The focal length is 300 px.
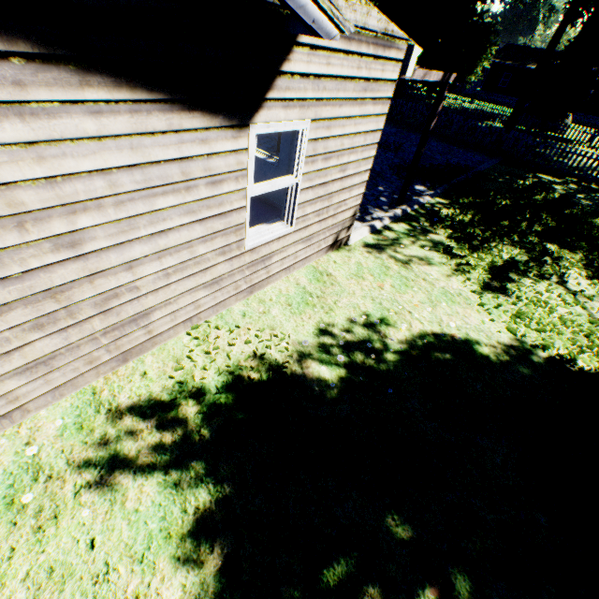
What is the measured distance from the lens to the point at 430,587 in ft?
8.52

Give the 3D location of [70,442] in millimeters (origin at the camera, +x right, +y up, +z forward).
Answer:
(-2303, -1436, 3014)

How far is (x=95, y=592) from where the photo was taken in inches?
89.9

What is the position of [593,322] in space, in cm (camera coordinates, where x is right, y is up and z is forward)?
(581, -45, 591)

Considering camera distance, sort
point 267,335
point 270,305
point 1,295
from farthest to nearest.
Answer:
point 270,305 > point 267,335 > point 1,295

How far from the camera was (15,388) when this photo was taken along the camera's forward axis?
9.36 feet

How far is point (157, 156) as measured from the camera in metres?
2.70

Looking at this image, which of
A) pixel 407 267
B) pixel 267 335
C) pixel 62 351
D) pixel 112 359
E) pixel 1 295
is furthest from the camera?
pixel 407 267

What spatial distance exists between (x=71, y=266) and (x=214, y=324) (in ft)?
6.78

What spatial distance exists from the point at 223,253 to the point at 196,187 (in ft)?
3.29

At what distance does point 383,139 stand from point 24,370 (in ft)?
54.4

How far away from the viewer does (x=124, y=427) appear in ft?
10.5

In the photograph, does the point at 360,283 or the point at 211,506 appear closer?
the point at 211,506

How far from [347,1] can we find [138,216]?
324cm

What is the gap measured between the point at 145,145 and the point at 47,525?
10.9ft

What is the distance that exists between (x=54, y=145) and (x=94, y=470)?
284 centimetres

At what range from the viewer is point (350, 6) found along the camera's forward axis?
10.9 feet

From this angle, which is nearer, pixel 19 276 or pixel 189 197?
pixel 19 276

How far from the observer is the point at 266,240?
14.8 feet

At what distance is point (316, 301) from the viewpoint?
5.17 m

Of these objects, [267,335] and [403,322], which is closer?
[267,335]

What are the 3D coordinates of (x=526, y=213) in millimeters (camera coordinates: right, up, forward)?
(7537, 2844, 9945)

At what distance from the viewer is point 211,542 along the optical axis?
2604 millimetres
